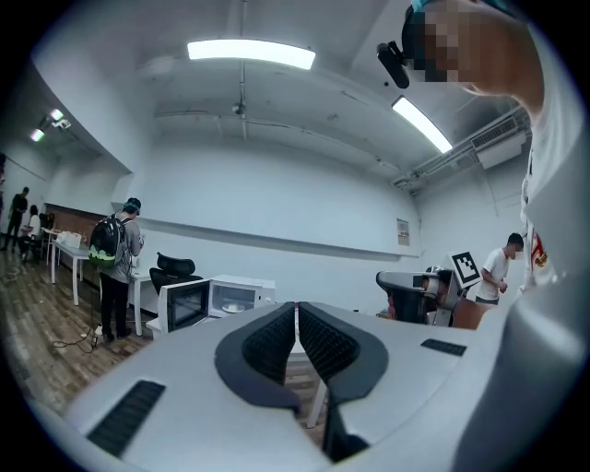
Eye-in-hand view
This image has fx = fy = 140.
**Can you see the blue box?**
no

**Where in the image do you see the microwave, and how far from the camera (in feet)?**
column 218, row 302, 2.9 feet

